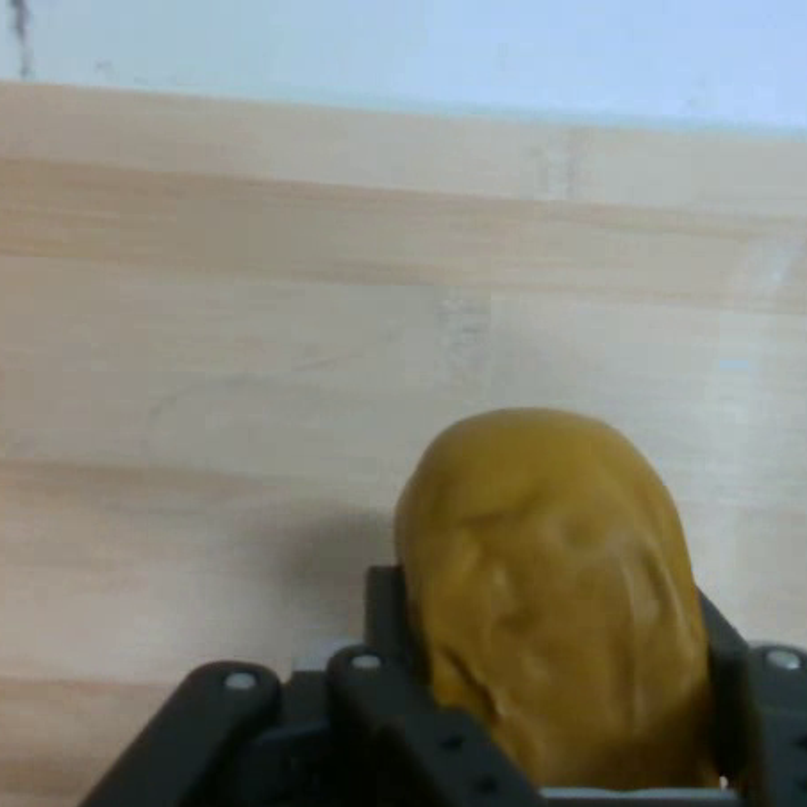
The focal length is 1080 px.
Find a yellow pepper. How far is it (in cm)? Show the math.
Location: (552, 593)
Edge pixels: (421, 634), (692, 580)
Size in pixels = sqrt((692 - 421)**2 + (634 - 580)**2) = 276 px
Physical size ~ 3.8 cm
Depth = focal length * physical size / size in pixels = 1080 * 3.8 / 276 = 14.9 cm
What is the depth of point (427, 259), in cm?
26.2
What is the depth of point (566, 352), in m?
0.260
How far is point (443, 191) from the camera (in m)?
0.265
